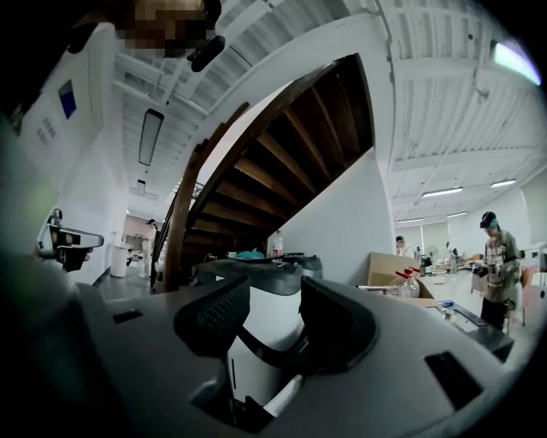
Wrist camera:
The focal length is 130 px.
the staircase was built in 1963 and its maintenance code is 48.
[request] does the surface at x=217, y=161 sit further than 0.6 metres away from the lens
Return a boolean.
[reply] True
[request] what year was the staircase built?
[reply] the staircase was built in 1963.
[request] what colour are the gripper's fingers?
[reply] the gripper's fingers are black.
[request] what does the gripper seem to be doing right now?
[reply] it seems to be held over a work surface with nothing clearly gripped, so the exact task isn't clear.
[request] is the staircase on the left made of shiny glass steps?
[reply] no, the steps look like dark brown wood rather than glass.
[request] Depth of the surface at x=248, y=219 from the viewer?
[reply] The depth at the surface at x=248, y=219 is 1.58 metres.
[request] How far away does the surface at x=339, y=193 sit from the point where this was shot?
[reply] The surface at x=339, y=193 has a depth from the camera of 1.57 metres.
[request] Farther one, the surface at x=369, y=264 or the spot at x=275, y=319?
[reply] Given the surface at x=369, y=264 and the spot at x=275, y=319, the farther one from the lens is the surface at x=369, y=264.
